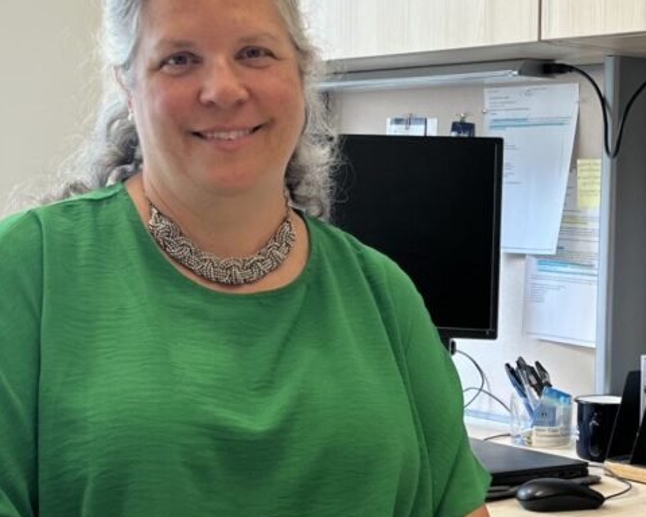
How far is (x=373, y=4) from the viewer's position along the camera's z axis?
2.15 meters

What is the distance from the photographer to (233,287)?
1.34 m

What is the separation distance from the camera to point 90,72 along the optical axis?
11.4ft

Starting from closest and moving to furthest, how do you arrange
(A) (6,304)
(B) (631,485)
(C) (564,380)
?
(A) (6,304)
(B) (631,485)
(C) (564,380)

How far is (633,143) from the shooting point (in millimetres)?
2129

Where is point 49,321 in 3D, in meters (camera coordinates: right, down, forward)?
(-0.26, 0.06, 1.24)

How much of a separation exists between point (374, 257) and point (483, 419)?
1.08 meters

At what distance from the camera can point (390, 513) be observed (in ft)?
4.24

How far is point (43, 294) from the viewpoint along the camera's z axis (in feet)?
4.09

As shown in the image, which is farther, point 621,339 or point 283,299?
point 621,339

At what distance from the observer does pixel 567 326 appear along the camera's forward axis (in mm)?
2282

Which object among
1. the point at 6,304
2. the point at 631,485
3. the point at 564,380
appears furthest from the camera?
the point at 564,380

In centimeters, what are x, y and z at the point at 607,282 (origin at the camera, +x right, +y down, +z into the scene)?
(48, 4, 211)

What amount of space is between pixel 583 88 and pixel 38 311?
50.4 inches

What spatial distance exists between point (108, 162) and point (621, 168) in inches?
38.8

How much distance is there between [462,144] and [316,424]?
962mm

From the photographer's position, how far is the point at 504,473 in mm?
1818

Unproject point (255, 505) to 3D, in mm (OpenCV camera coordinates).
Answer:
(-65, 237, 1229)

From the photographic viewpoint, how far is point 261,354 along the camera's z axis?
51.0 inches

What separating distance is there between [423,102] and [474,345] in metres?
0.50

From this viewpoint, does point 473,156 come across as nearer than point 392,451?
No

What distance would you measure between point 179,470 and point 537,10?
3.26 feet
